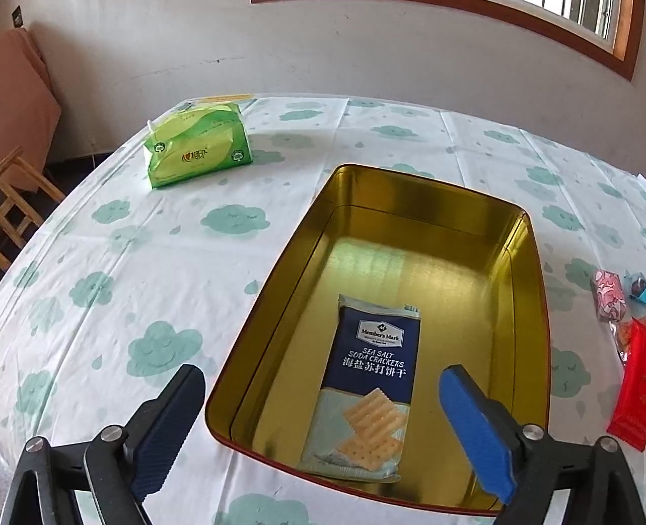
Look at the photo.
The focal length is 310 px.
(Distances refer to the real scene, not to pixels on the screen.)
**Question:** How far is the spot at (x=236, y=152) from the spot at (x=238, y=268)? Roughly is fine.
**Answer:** roughly 17 centimetres

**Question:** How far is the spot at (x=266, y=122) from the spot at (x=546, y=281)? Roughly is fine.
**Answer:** roughly 45 centimetres

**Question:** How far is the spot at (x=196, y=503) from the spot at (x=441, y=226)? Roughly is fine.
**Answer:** roughly 30 centimetres

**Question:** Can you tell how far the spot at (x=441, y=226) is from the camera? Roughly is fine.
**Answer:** roughly 28 centimetres

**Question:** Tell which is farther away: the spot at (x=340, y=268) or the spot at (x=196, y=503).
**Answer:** the spot at (x=340, y=268)

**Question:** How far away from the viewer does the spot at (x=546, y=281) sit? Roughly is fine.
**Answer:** roughly 24 centimetres

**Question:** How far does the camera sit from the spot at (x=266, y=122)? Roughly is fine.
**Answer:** roughly 46 centimetres

